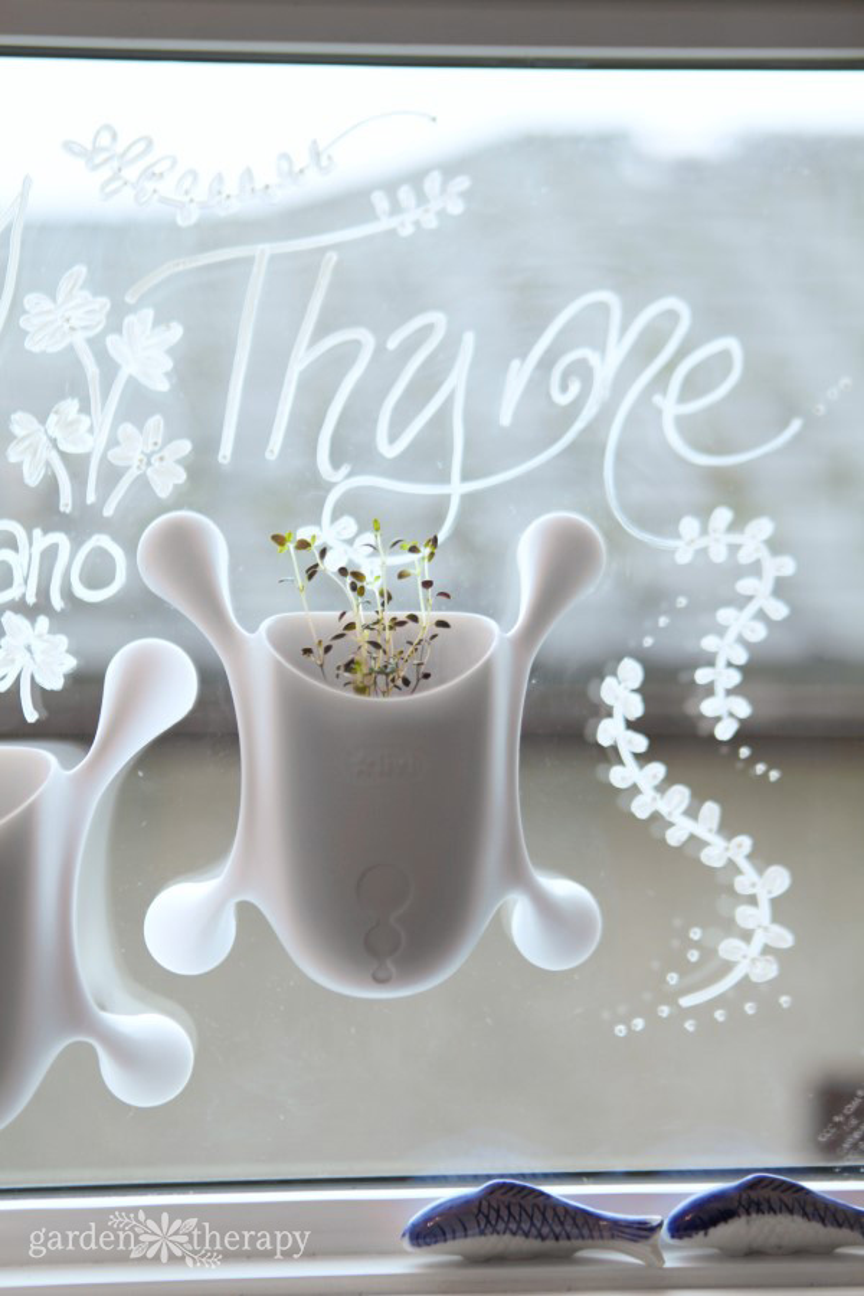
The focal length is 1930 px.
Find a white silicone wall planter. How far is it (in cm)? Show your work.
Position in the image: (376, 785)
Endpoints: (333, 617), (398, 992)
Size in the image = √((398 - 333)² + (992 - 617)²) = 381 px
Actual size ≈ 11.2 cm
Depth = focal length · actual size / size in the image = 1930 · 11.2 / 381 = 56.7 cm
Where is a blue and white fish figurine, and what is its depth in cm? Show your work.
Position in the image: (526, 1226)
Endpoints: (408, 1223), (658, 1234)
Size in the image = √((658 - 408)² + (1234 - 1223)²) = 250 px
Actual size ≈ 7.6 cm
Depth = focal length · actual size / size in the image = 1930 · 7.6 / 250 = 58.7 cm
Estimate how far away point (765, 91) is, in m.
0.620
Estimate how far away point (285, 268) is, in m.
0.606
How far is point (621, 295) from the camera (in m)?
0.615
